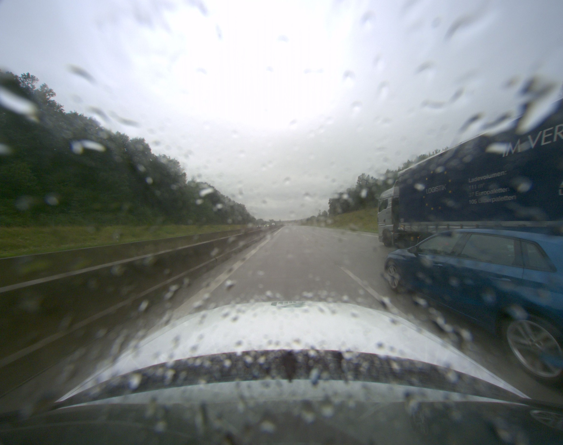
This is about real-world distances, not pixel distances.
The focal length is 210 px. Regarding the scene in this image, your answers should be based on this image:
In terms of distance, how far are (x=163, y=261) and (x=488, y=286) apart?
5482mm

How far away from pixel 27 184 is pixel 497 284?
51.5 metres

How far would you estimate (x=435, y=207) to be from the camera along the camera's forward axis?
8326 mm

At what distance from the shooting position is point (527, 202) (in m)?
5.14

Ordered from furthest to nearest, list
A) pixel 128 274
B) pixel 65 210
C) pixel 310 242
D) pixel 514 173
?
pixel 65 210 > pixel 310 242 > pixel 514 173 > pixel 128 274

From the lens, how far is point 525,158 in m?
5.19

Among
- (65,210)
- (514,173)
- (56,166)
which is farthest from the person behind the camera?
(56,166)

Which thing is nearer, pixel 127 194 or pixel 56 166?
pixel 56 166

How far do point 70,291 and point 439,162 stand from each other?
1073cm

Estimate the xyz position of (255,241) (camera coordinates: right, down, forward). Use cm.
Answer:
(-238, 159, 1683)

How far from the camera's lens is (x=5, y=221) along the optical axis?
27492 mm

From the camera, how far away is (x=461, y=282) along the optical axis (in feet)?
9.26

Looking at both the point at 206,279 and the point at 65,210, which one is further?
the point at 65,210

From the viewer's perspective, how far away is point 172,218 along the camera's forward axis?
73.3 meters

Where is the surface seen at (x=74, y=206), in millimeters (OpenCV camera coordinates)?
(-40108, -2789, 40008)

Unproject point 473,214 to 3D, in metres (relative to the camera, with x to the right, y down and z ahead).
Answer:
(5.92, -0.22, 6.62)

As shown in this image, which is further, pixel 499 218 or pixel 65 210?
pixel 65 210

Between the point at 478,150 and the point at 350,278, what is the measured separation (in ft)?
18.3

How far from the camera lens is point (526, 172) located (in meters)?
5.17

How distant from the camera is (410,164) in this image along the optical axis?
980 centimetres

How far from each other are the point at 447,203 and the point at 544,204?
2888mm

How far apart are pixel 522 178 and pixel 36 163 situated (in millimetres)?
59917

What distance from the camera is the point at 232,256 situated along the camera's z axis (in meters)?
9.76
